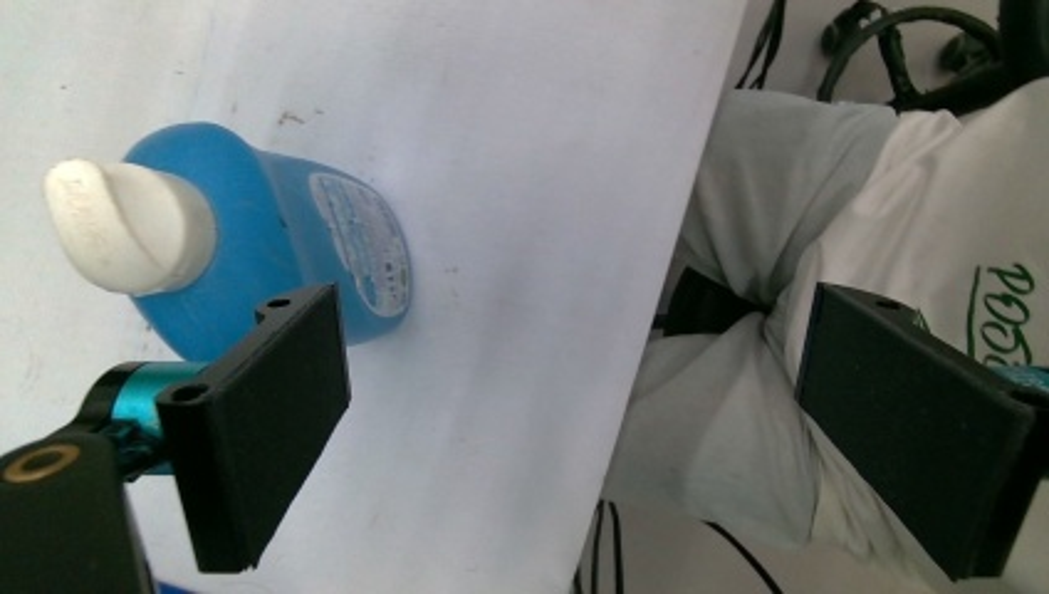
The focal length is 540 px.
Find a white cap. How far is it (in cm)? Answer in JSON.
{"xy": [132, 216], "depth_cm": 12.6}
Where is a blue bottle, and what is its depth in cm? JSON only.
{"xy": [214, 223], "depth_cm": 14.6}
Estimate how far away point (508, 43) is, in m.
0.314
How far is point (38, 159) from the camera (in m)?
0.322
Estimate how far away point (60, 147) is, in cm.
32.1
